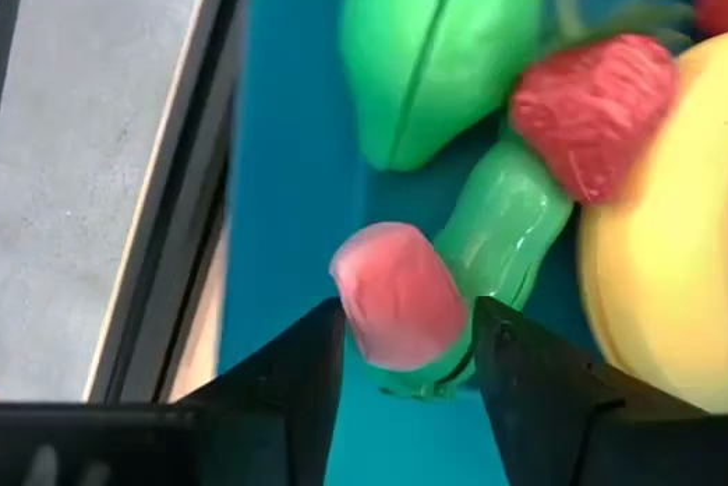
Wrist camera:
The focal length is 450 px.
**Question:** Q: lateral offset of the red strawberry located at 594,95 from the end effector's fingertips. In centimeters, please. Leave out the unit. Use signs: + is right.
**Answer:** 3.3

